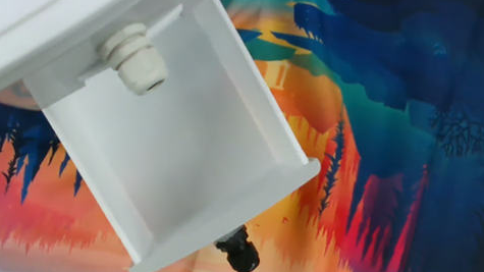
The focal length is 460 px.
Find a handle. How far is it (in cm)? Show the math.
Location: (239, 251)
Edge pixels: (228, 233), (251, 271)
Span in pixels = √((251 − 228)² + (271 − 233)²) = 44 px
Actual span ≈ 3.8 cm
Depth = focal length × actual span ÷ span in pixels = 460 × 3.8 ÷ 44 = 39.7 cm
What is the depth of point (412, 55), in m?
0.44
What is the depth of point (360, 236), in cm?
44.5
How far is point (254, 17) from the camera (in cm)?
43.5
